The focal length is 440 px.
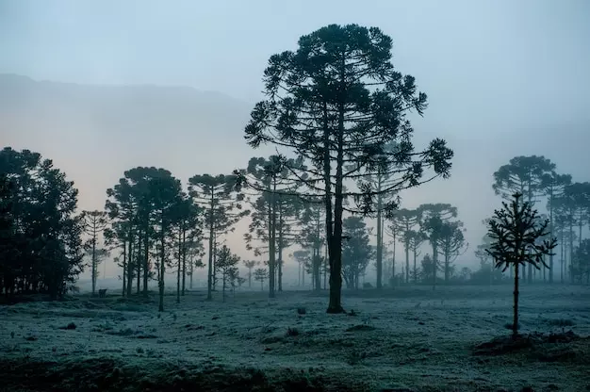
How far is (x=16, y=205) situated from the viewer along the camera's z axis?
42938mm

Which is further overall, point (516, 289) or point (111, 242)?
point (111, 242)

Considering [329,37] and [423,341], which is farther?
[329,37]

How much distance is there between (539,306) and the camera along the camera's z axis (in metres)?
32.6

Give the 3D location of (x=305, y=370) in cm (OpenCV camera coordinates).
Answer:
(26, 419, 1046)

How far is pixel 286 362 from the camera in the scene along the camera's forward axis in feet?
40.2

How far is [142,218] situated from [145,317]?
2069 centimetres

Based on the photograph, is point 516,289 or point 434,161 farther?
point 434,161

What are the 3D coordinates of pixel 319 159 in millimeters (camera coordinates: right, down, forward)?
(1336, -2017, 24266)

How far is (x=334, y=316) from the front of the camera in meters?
21.2

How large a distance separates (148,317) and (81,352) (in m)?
17.7

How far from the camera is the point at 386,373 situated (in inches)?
405

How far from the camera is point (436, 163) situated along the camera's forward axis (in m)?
22.4

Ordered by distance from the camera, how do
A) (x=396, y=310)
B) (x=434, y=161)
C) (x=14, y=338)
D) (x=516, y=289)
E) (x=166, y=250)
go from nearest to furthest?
(x=516, y=289) < (x=14, y=338) < (x=434, y=161) < (x=396, y=310) < (x=166, y=250)

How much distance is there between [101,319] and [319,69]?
66.4 feet

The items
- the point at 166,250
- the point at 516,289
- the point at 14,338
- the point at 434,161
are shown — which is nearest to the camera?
the point at 516,289

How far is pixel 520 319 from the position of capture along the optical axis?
2266 cm

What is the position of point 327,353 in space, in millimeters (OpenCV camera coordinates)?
(996, 4837, 13375)

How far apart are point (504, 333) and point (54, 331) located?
19147 mm

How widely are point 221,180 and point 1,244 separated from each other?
22.9m

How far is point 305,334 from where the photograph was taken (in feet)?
52.0

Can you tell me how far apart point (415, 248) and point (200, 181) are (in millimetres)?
38534

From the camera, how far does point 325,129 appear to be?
24.0 meters
